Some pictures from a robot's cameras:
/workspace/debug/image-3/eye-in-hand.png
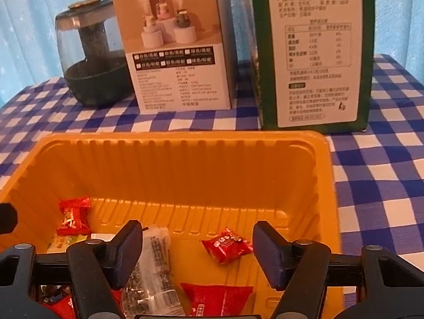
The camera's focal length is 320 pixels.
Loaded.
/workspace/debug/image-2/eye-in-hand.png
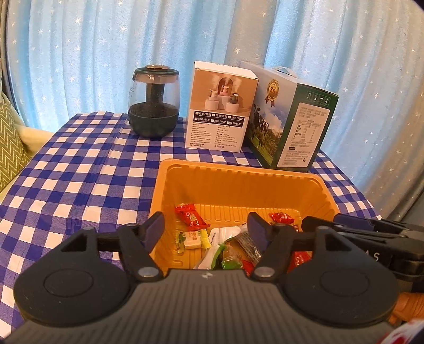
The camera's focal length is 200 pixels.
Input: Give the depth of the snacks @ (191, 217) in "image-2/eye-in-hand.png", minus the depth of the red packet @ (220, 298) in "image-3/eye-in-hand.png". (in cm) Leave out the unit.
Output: 7.5
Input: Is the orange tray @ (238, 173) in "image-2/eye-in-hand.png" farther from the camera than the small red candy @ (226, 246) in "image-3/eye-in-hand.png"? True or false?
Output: true
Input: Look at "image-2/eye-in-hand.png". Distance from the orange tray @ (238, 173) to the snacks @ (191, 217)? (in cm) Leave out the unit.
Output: 9.3
